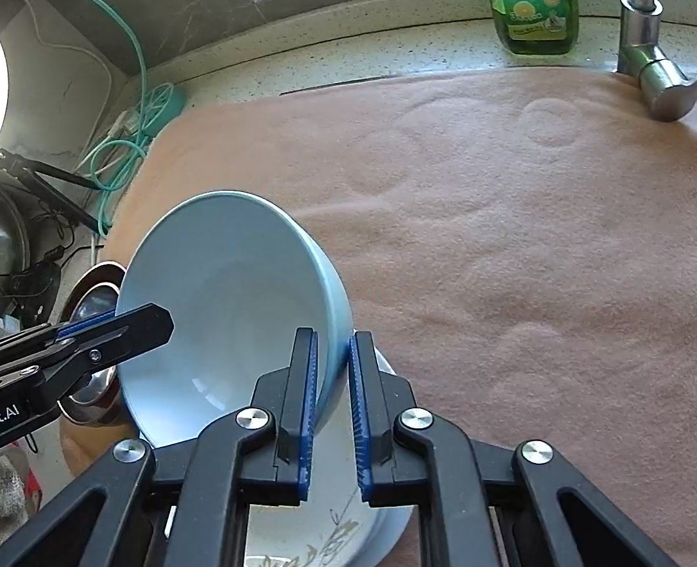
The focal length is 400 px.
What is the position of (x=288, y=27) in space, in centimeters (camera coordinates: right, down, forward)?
(-7.7, -33.5, 43.9)

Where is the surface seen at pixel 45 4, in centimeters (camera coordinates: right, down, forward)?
(-52.0, -46.2, 39.5)

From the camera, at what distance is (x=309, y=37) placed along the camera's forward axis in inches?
17.75

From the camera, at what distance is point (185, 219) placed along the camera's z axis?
0.15 m

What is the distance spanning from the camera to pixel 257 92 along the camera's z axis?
469 millimetres

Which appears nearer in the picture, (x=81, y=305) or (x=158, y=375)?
(x=158, y=375)

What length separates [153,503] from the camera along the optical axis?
0.208 ft

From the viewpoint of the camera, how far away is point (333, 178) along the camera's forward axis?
317mm

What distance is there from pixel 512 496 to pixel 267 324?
0.387 ft

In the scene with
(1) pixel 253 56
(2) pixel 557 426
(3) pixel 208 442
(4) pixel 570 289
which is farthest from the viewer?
(1) pixel 253 56

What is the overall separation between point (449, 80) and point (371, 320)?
0.22 metres

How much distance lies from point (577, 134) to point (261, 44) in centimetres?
44.0

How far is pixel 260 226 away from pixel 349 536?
16.5 cm

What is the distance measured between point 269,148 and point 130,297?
0.25 meters

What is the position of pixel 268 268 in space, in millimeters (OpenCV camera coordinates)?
(-32, -6, 156)

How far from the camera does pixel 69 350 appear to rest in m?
0.13

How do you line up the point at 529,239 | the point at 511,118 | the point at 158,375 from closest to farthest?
1. the point at 158,375
2. the point at 529,239
3. the point at 511,118

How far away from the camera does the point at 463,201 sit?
0.26 meters

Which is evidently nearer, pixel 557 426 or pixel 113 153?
pixel 557 426

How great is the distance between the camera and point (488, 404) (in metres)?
0.22

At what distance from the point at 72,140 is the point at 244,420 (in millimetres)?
694

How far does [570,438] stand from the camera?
0.620 ft

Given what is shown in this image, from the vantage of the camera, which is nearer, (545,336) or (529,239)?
(545,336)
